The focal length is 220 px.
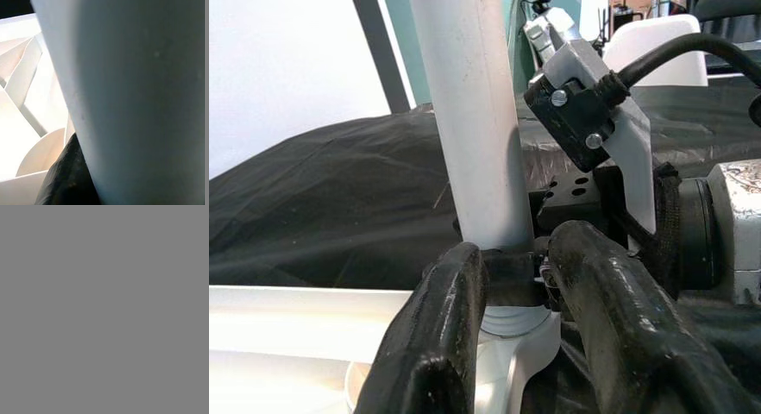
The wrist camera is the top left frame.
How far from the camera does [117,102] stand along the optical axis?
0.051 metres

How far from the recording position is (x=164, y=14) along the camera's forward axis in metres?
0.039

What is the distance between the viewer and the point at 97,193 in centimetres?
6.4

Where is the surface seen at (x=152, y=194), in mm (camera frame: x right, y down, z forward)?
(13, 23, 55)

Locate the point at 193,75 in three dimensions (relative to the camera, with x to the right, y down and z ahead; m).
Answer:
(0.020, -0.006, 0.045)

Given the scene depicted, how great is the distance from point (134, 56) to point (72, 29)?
0.014 metres

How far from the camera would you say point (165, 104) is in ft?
0.160

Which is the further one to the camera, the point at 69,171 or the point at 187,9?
the point at 69,171

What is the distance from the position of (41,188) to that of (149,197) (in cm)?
2.9

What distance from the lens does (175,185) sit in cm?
5.3

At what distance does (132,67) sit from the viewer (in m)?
0.046

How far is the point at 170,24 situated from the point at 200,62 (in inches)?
0.43

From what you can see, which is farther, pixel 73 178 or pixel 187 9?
pixel 73 178

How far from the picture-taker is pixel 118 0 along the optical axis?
4.0 centimetres

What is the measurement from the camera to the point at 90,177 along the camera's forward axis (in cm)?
6.2

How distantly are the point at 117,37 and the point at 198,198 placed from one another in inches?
1.89

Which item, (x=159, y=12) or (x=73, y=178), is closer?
(x=159, y=12)

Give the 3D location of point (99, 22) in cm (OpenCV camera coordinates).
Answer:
(-0.1, -1.6, 4.3)

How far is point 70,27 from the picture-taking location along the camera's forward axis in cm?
4.6

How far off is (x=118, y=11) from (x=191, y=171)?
41 millimetres
